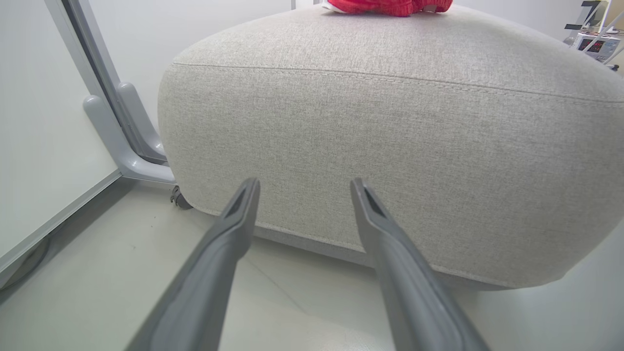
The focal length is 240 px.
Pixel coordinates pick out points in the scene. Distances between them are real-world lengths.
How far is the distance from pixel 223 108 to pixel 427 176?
22.4 centimetres

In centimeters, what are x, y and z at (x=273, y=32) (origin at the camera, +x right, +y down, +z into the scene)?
(-4.7, -16.3, 28.5)

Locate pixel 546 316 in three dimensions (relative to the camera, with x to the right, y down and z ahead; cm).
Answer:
(36.5, 23.2, 34.7)

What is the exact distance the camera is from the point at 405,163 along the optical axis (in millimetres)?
228

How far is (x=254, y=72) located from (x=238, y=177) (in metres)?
0.13

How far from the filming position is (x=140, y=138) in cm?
57.2

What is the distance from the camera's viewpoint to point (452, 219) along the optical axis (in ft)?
0.80

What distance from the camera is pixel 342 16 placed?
1.013 feet

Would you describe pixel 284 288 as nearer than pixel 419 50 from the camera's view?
No

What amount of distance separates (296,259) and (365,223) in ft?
1.29

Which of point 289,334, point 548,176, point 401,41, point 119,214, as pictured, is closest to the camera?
point 548,176

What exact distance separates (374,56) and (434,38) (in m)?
0.07

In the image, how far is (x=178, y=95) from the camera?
0.932ft

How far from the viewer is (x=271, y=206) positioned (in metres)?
0.32

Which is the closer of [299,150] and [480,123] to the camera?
[480,123]

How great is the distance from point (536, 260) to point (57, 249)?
789 mm

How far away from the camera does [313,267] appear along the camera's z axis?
42.8cm

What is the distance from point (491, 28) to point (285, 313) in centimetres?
46.8

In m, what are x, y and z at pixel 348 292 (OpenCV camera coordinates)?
(0.060, 0.206, 0.393)

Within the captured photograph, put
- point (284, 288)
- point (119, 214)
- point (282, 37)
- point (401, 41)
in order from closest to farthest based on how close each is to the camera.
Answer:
point (401, 41)
point (282, 37)
point (284, 288)
point (119, 214)

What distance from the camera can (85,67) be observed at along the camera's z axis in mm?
433

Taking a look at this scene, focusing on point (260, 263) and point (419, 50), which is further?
point (260, 263)

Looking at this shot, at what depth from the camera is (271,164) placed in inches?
10.87
